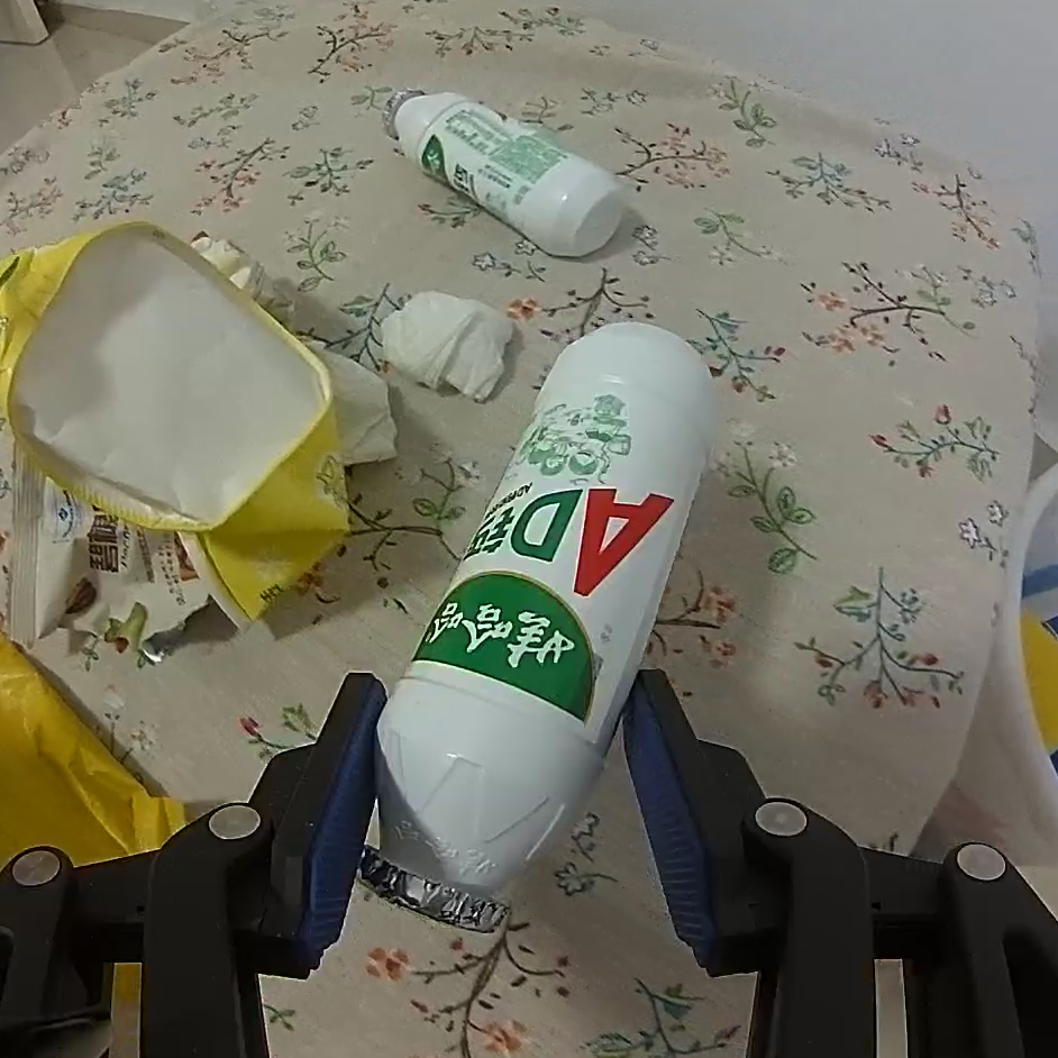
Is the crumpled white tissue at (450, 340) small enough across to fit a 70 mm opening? yes
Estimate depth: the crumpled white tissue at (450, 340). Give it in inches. 8.4 in
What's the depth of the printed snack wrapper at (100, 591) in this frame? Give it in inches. 7.3 in
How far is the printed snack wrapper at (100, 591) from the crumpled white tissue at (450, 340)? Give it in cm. 13.6 cm
